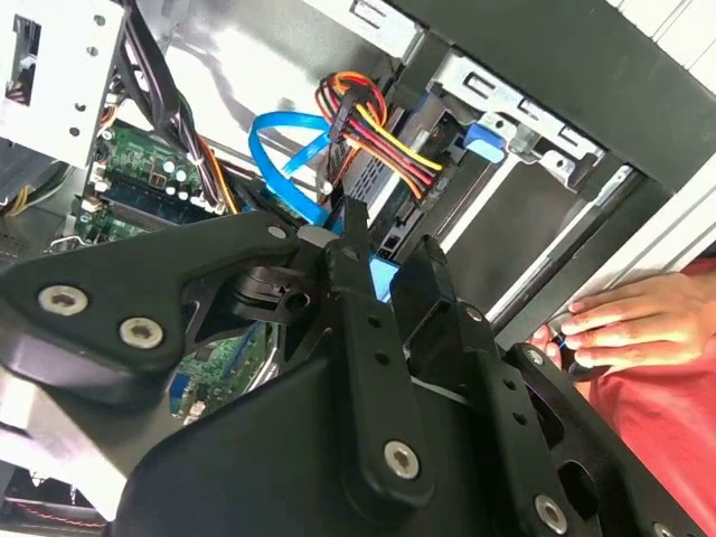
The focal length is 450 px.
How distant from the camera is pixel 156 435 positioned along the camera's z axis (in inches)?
2.68

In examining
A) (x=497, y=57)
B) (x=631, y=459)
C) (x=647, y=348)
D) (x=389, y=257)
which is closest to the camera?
(x=631, y=459)

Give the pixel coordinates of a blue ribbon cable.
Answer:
(266,170)

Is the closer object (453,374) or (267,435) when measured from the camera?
(267,435)

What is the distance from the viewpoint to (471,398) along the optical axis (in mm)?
95

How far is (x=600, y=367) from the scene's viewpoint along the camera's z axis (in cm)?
46.4

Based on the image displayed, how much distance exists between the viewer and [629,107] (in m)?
0.17

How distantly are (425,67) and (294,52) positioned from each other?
178mm

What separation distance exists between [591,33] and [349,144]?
144 millimetres

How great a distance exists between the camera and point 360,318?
9.1 cm

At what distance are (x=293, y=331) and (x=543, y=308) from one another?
0.503 ft

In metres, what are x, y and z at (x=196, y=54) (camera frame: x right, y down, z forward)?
(-0.107, -0.141, 0.295)

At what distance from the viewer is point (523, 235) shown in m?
0.24

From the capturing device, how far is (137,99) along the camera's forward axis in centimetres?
21.8

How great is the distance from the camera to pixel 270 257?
10.7 centimetres

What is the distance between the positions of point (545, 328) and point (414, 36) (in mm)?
407

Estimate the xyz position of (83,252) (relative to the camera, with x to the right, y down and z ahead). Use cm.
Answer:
(-4.7, -0.2, 7.6)

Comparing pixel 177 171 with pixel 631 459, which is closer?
pixel 631 459
